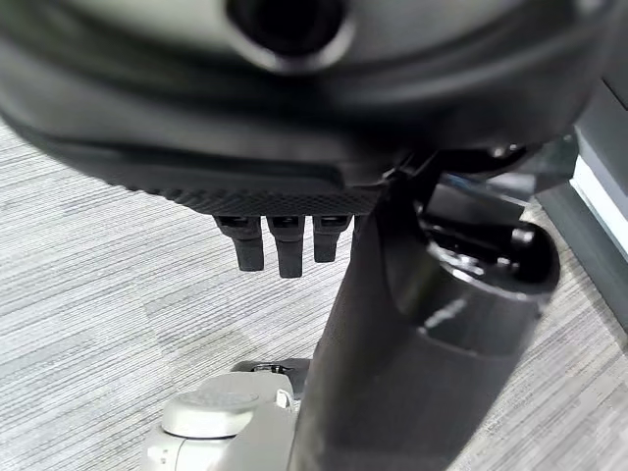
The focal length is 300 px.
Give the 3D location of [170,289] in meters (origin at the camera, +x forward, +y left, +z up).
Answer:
(0.585, 0.310, -0.085)

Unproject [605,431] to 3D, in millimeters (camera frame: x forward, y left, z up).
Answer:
(705, -671, -446)

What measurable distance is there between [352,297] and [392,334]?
0.047ft

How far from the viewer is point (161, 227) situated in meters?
0.608

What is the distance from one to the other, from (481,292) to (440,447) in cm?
4.4

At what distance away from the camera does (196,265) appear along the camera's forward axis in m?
0.605

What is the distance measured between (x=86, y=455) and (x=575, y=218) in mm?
1168

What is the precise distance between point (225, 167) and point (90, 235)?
0.682 metres

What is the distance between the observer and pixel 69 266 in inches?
22.08

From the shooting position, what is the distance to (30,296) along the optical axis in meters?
0.537

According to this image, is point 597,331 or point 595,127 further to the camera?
point 597,331

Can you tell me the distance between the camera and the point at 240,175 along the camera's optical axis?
0.063 m

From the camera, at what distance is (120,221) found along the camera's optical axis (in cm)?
59.6

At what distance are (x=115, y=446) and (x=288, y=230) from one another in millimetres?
629

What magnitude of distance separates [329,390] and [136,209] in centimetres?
66.2

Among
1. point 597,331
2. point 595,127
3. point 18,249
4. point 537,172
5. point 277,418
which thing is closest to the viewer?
point 537,172

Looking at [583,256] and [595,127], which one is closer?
[595,127]

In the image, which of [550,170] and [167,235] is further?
[167,235]

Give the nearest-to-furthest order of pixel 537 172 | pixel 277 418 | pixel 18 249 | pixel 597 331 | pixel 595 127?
pixel 537 172, pixel 277 418, pixel 18 249, pixel 595 127, pixel 597 331

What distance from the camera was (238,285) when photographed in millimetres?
612

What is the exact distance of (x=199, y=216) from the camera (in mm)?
628

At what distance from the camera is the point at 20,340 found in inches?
20.43

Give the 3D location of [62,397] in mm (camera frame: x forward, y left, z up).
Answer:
(513, 464, -263)
